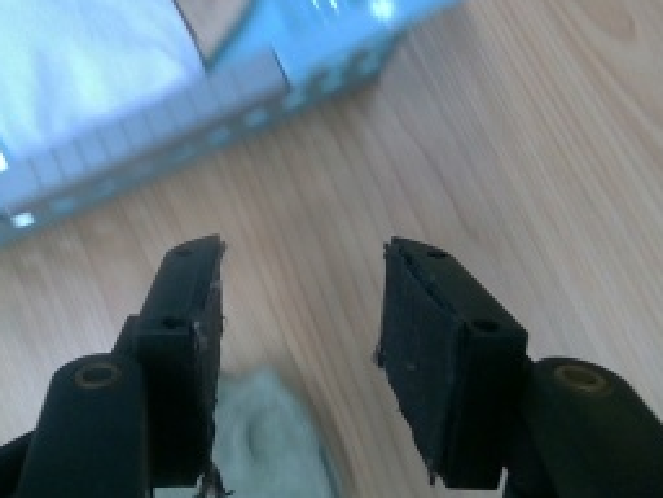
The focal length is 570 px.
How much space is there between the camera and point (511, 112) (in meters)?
0.235

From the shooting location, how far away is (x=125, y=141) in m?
0.133

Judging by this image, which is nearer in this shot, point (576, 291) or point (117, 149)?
point (117, 149)

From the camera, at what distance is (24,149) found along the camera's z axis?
0.601ft

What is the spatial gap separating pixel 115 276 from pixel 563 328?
171 millimetres

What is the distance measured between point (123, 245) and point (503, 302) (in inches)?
5.78

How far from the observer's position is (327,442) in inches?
8.24

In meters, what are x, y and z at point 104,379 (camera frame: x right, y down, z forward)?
(-0.028, 0.016, 0.067)

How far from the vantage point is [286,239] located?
21.6 centimetres

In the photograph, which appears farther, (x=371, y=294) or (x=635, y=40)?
(x=635, y=40)

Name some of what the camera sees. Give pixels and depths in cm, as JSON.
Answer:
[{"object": "basket", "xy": [128, 143], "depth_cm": 13.3}, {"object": "green sock", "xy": [262, 468], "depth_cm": 19.0}]

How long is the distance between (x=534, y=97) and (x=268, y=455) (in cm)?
17.1

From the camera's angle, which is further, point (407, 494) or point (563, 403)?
point (407, 494)

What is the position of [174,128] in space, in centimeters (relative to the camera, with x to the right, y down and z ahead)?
(-3.9, -3.0, 13.6)

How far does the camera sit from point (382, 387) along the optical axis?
21.5 centimetres

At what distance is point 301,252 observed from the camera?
21.7 centimetres

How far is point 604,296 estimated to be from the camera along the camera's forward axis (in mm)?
231

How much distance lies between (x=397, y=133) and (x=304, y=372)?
0.326 feet
